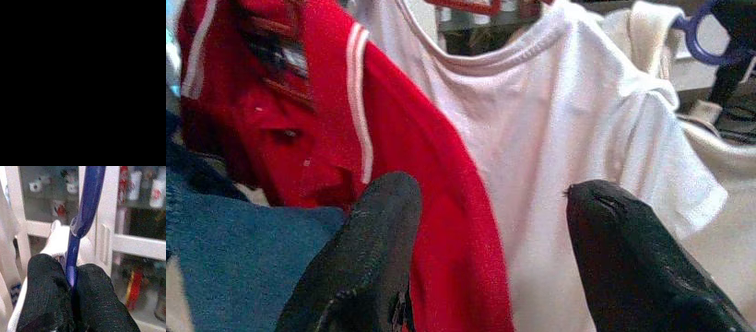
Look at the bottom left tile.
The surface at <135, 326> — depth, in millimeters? Somewhere near 67 millimeters.
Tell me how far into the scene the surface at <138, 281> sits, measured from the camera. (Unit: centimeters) About 90 centimeters.
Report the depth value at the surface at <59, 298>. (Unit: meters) I'd estimate 0.07 meters.
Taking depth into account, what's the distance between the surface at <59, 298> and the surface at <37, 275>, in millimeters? About 15 millimeters.
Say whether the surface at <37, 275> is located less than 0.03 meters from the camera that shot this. Nope.
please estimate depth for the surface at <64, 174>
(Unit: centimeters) 91 centimeters or so.
